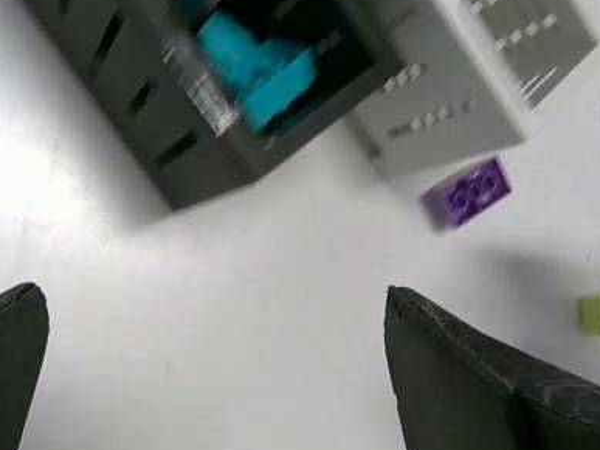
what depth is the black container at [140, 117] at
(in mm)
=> 320mm
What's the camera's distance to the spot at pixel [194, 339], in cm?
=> 37.9cm
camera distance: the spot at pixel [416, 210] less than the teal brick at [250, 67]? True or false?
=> false
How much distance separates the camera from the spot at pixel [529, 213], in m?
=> 0.524m
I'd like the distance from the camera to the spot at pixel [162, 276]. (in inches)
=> 14.7in
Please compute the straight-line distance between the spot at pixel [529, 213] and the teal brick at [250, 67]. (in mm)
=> 294mm
